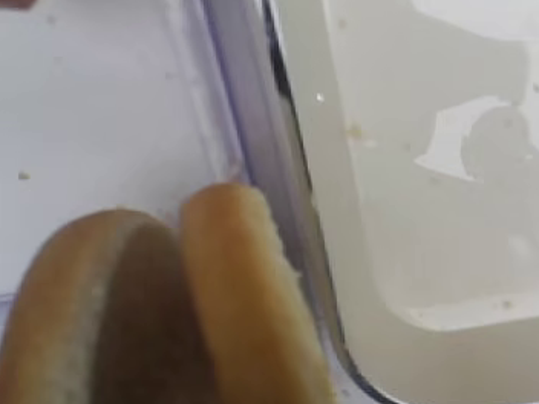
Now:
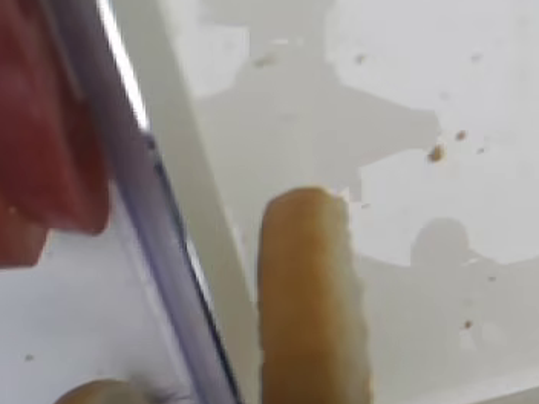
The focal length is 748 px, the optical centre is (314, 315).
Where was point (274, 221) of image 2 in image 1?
moved
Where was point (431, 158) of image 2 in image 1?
out of view
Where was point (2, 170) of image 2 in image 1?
out of view
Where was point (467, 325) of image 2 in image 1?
out of view
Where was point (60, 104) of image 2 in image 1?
out of view
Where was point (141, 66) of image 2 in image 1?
out of view
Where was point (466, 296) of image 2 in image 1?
out of view
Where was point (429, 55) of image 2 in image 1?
out of view
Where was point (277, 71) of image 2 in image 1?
out of view
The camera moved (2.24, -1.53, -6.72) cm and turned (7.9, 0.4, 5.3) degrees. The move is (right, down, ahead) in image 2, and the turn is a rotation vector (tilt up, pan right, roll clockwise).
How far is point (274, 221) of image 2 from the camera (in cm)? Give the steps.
In image 1: it moved, so can't triangulate
Depth by eye ≈ 11.5 cm
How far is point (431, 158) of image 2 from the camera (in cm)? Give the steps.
In image 1: out of view, so can't triangulate
Depth by eye ≈ 22.2 cm
